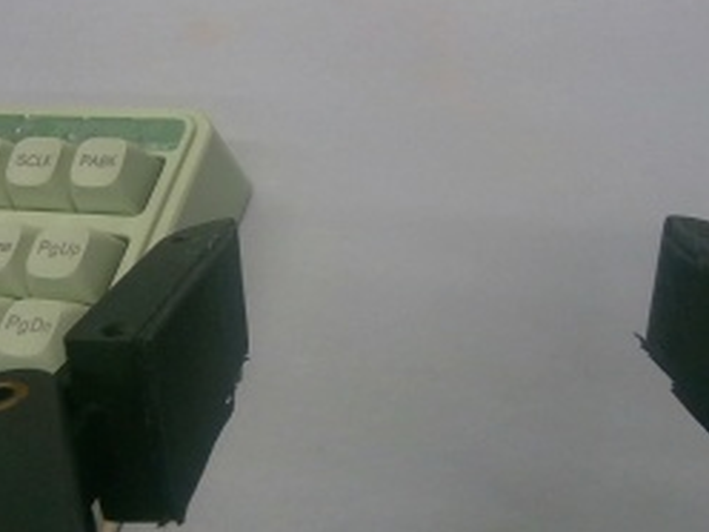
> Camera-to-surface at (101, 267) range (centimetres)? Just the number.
15
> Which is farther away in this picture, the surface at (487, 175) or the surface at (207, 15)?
surface at (207, 15)
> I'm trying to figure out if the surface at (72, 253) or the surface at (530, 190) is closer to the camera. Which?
surface at (72, 253)
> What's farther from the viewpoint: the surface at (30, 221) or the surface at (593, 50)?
surface at (593, 50)
